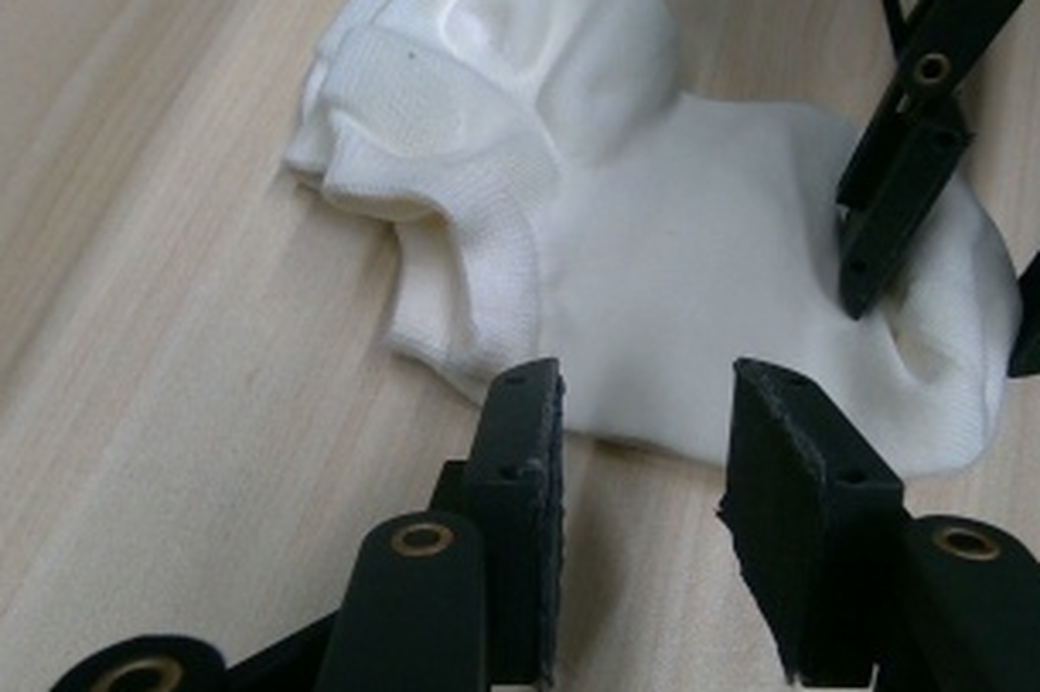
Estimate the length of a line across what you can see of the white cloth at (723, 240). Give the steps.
Physical size ≈ 14.3 cm
Edge pixels: (303, 105), (1011, 333)
Size in the image = sqrt((1011 - 303)^2 + (333 - 105)^2) = 744 px
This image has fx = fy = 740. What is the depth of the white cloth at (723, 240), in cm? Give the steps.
Depth = focal length * physical size / size in the image = 740 * 14.3 / 744 = 14.2 cm
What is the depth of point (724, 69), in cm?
17.7
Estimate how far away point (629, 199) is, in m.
0.15
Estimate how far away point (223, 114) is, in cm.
15.2
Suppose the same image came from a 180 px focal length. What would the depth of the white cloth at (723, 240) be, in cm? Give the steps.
Depth = focal length * physical size / size in the image = 180 * 14.3 / 744 = 3.5 cm
